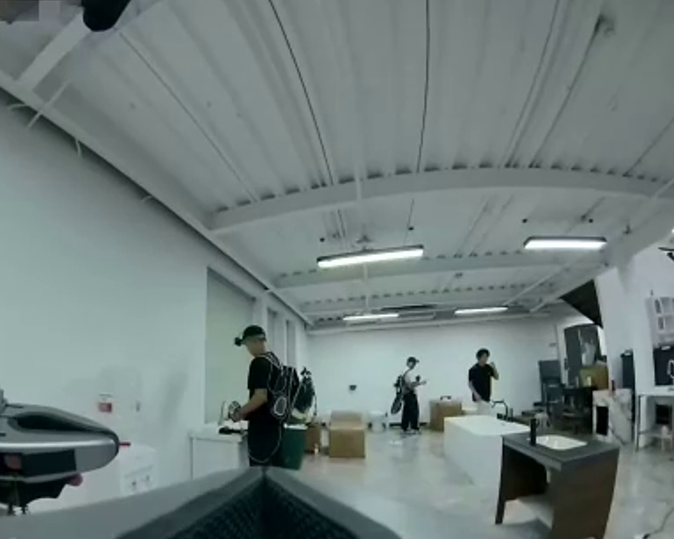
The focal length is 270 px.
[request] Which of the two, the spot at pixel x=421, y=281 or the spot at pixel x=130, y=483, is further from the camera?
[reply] spot at pixel x=421, y=281
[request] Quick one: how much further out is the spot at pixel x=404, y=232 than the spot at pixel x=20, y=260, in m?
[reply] 2.71
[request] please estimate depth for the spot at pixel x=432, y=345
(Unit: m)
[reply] 5.95
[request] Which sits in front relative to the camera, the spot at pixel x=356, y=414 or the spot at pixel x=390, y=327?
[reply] spot at pixel x=356, y=414
